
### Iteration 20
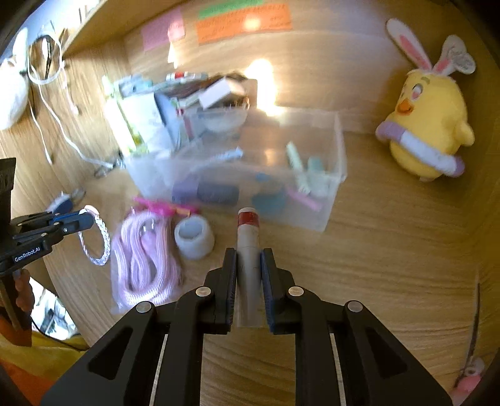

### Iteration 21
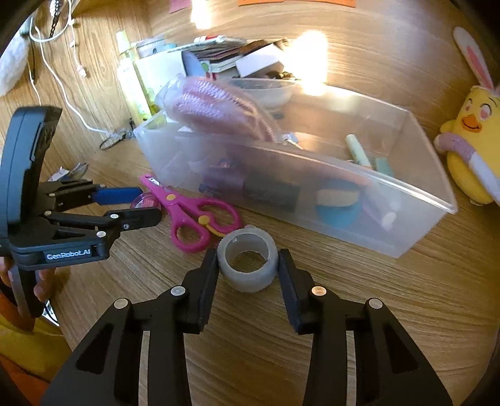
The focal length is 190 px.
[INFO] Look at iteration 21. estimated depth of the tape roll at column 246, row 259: 6 in
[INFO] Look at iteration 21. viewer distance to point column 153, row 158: 7 in
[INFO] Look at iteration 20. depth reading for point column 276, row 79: 13 in
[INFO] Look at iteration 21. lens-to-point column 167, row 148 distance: 6 in
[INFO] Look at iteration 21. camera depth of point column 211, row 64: 9 in
